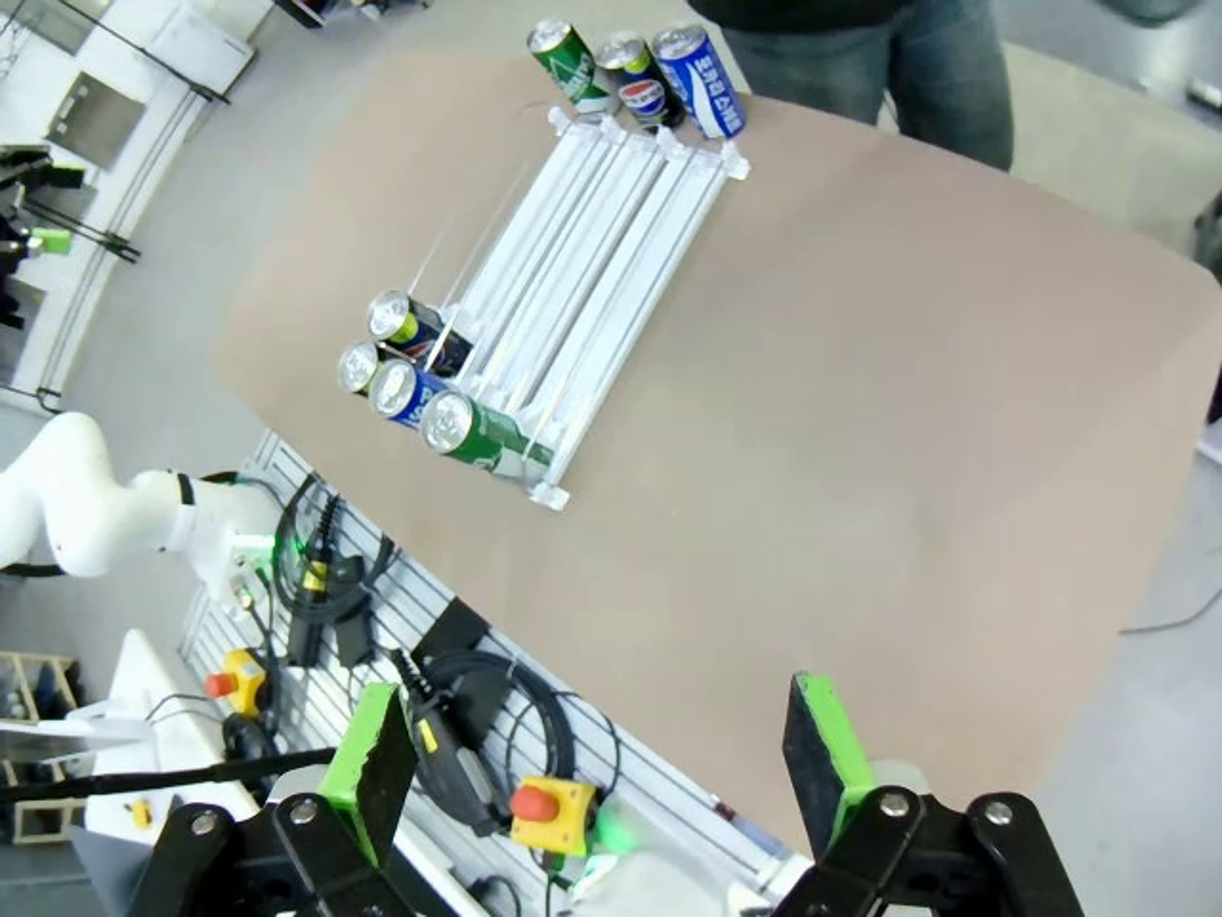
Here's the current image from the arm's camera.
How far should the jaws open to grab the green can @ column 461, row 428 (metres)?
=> Something like 0.048 metres.
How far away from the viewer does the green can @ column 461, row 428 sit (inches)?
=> That's 20.6 inches.
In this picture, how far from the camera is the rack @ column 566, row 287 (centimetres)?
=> 67.5 centimetres, roughly.
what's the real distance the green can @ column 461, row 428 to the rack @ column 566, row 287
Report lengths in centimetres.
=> roughly 22.6 centimetres
